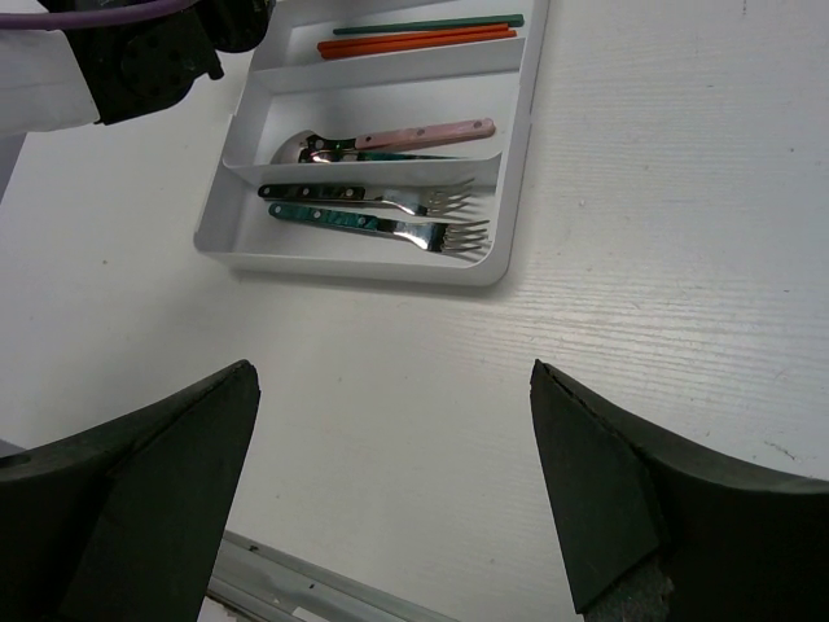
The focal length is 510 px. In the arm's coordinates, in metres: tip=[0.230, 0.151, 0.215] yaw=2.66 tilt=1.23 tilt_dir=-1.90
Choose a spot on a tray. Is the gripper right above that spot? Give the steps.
Tray: pixel (298, 91)
Where the gripper would land: (532, 434)
Gap right in the image ≈ -0.197 m
Gap up in the image ≈ 0.327 m
Image right, in the arm's axes = (cos(yaw), sin(yaw)) = (cos(2.66), sin(2.66)) = (-0.886, 0.463)
Image up, in the arm's axes = (-sin(yaw), cos(yaw)) = (-0.463, -0.886)
Move = gap right * image right + gap up * image up = -0.197 * (-0.886, 0.463) + 0.327 * (-0.463, -0.886) = (0.023, -0.381) m
New position = tip + move = (0.230, 0.151) + (0.023, -0.381) = (0.253, -0.230) m
Distance to move = sqrt(0.023^2 + (-0.381)^2) = 0.382 m
Lined up (within 0.02 m)? 0.382 >= 0.02, so no
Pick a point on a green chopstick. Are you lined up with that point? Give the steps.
Green chopstick: pixel (358, 29)
Where the gripper would land: (532, 434)
Gap right in the image ≈ -0.133 m
Gap up in the image ≈ 0.375 m
Image right, in the arm's axes = (cos(yaw), sin(yaw)) = (cos(2.66), sin(2.66)) = (-0.886, 0.463)
Image up, in the arm's axes = (-sin(yaw), cos(yaw)) = (-0.463, -0.886)
Move = gap right * image right + gap up * image up = -0.133 * (-0.886, 0.463) + 0.375 * (-0.463, -0.886) = (-0.056, -0.394) m
New position = tip + move = (0.230, 0.151) + (-0.056, -0.394) = (0.174, -0.243) m
Distance to move = sqrt((-0.056)^2 + (-0.394)^2) = 0.398 m
Lined up (within 0.02 m)? 0.398 >= 0.02, so no
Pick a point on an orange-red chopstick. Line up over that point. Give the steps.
Orange-red chopstick: pixel (416, 44)
Where the gripper would land: (532, 434)
Gap right in the image ≈ -0.074 m
Gap up in the image ≈ 0.334 m
Image right, in the arm's axes = (cos(yaw), sin(yaw)) = (cos(2.66), sin(2.66)) = (-0.886, 0.463)
Image up, in the arm's axes = (-sin(yaw), cos(yaw)) = (-0.463, -0.886)
Move = gap right * image right + gap up * image up = -0.074 * (-0.886, 0.463) + 0.334 * (-0.463, -0.886) = (-0.089, -0.330) m
New position = tip + move = (0.230, 0.151) + (-0.089, -0.330) = (0.141, -0.179) m
Distance to move = sqrt((-0.089)^2 + (-0.330)^2) = 0.342 m
Already lined up (within 0.02 m)? 0.342 >= 0.02, so no
